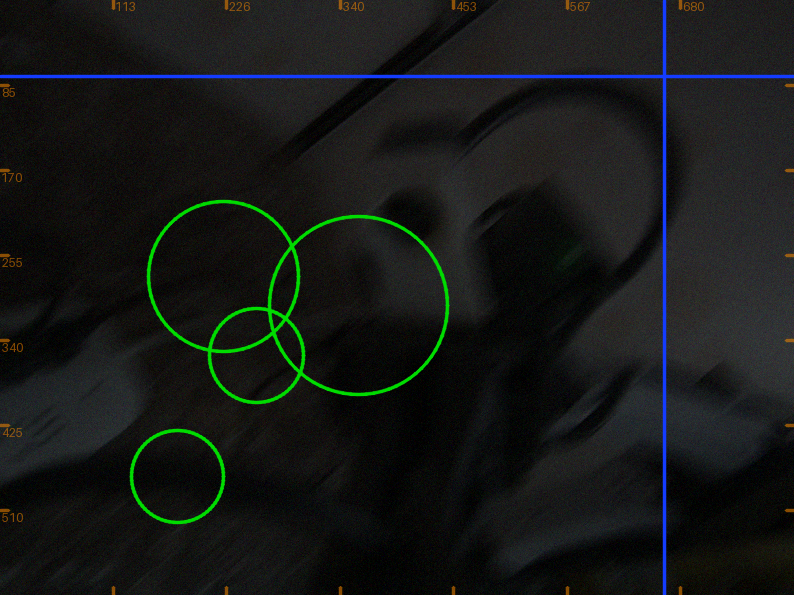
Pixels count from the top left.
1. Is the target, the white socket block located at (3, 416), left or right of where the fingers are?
left
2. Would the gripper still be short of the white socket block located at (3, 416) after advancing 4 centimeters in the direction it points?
yep
